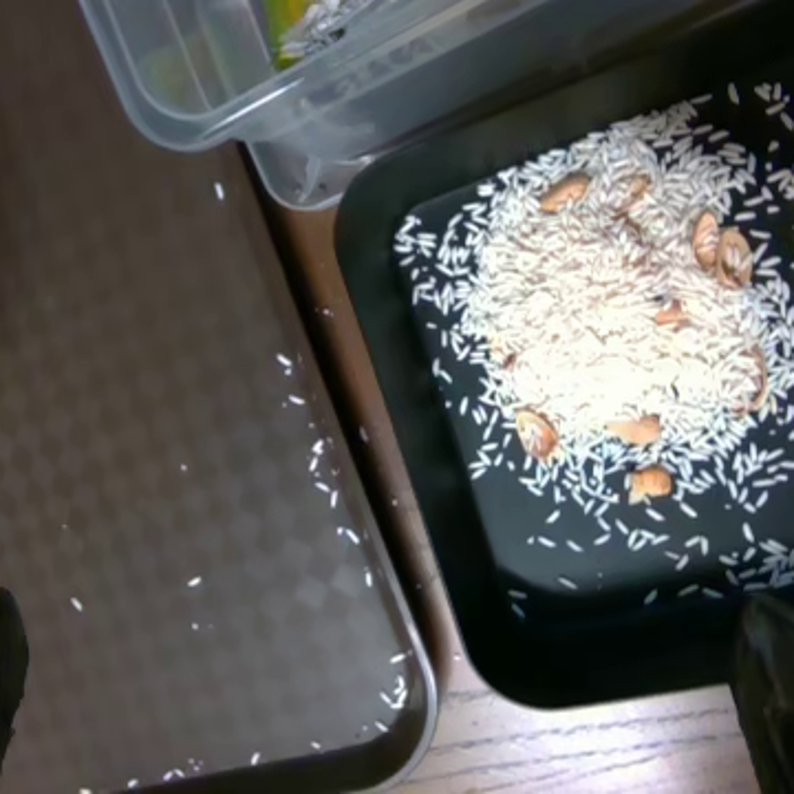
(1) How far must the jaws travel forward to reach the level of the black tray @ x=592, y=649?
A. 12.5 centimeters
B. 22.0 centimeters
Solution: A. 12.5 centimeters
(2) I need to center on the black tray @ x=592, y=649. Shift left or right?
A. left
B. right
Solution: B. right
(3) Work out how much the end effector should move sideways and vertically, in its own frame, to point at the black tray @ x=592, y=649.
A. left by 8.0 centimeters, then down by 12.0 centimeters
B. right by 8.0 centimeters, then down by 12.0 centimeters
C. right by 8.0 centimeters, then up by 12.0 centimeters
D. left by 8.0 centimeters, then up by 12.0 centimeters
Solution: B. right by 8.0 centimeters, then down by 12.0 centimeters
